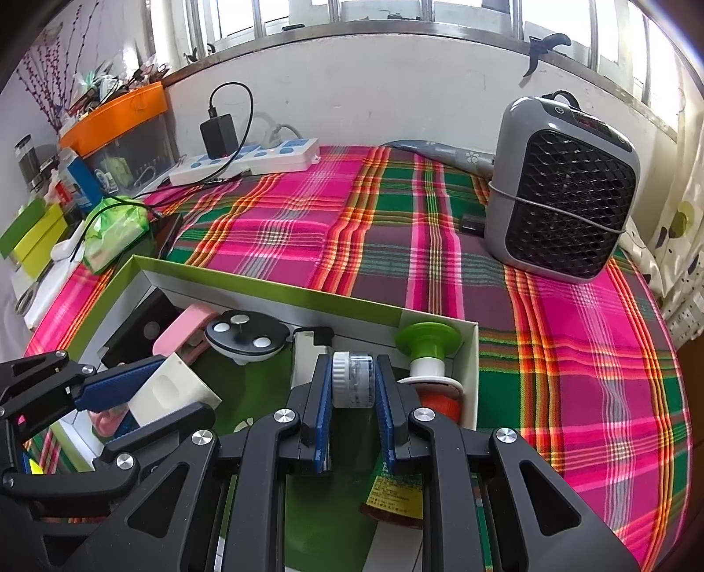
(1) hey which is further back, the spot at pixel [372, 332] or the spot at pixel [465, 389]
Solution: The spot at pixel [372, 332]
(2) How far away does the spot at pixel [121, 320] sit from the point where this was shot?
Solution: 15.3 centimeters
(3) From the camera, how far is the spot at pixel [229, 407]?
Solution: 12.3 centimeters
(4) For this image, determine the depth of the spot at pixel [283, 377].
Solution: 13.5 centimeters
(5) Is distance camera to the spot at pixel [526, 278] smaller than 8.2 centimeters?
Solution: No
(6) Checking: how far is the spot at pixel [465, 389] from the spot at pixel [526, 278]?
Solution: 12.4 centimeters
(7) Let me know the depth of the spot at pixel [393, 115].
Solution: 34.3 centimeters
